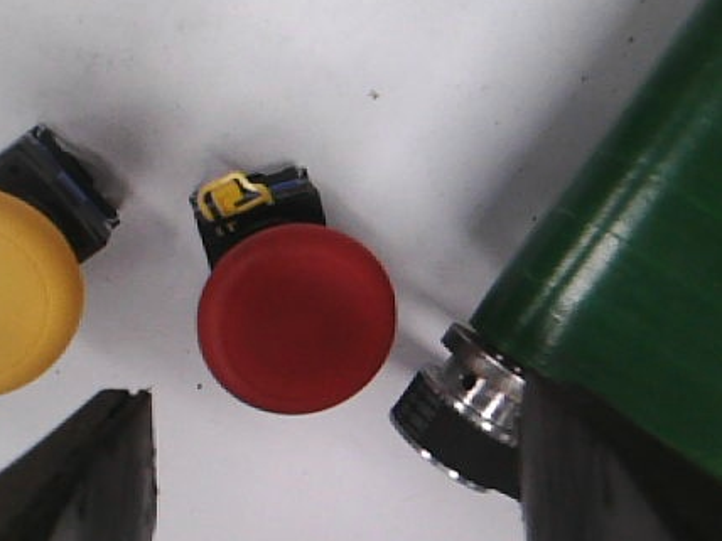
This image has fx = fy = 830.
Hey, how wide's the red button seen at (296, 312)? About 1.5 in
